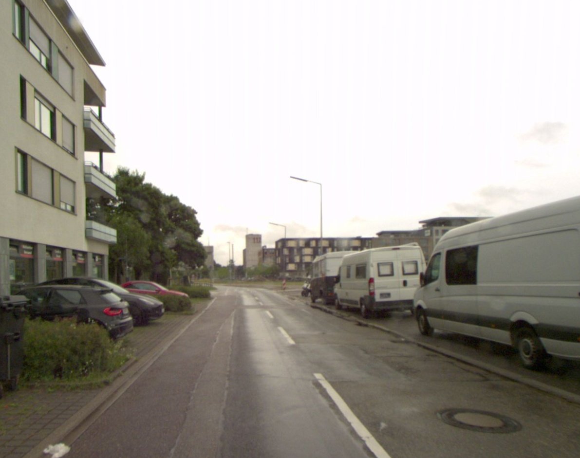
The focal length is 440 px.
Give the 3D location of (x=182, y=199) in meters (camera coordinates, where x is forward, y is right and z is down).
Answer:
(64.62, -16.30, -4.23)

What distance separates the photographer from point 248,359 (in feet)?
27.6

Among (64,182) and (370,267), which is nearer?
(370,267)

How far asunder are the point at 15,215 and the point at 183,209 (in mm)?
44845

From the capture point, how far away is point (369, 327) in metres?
14.3

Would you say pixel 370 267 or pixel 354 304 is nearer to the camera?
pixel 370 267

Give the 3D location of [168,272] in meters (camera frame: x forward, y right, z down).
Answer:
(74.48, -21.61, 7.50)

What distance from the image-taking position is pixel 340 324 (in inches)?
597

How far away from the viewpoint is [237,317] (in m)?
17.0

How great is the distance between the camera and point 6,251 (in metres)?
17.5

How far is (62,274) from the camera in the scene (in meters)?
24.1

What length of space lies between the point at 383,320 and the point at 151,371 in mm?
9729

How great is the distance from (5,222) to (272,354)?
48.6 feet

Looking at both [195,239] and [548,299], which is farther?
[195,239]

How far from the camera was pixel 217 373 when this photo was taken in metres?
7.28

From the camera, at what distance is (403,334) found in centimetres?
1251

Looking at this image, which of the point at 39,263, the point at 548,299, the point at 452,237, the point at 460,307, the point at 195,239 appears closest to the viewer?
the point at 548,299

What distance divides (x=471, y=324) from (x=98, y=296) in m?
7.81

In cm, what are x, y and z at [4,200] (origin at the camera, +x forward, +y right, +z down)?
(1760, -1217, -122)

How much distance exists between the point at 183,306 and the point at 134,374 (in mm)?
11271

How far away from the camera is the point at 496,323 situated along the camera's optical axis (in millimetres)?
8162

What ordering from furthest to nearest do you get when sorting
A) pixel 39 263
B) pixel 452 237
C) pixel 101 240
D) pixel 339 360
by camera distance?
pixel 101 240 → pixel 39 263 → pixel 452 237 → pixel 339 360

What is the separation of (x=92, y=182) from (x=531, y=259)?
26613 millimetres
